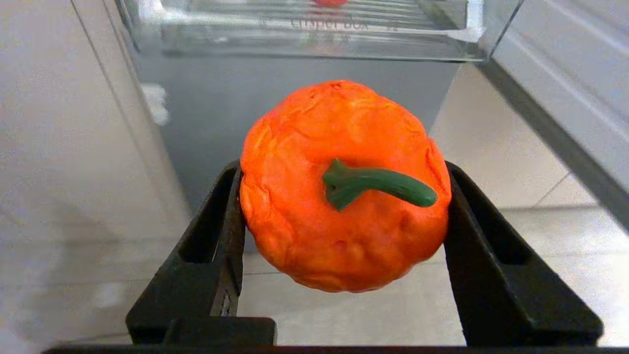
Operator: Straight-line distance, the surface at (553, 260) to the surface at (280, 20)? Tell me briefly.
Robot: I'd say 134.6 centimeters.
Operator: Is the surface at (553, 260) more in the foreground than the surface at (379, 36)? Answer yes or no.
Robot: No
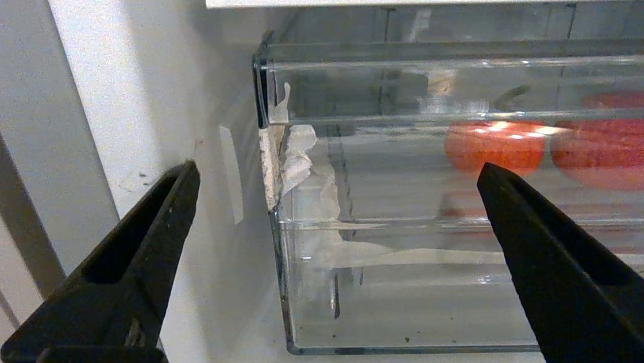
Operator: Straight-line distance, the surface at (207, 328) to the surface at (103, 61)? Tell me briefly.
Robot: I'd say 12.5 centimeters.
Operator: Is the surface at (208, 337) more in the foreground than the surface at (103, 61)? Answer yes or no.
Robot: No
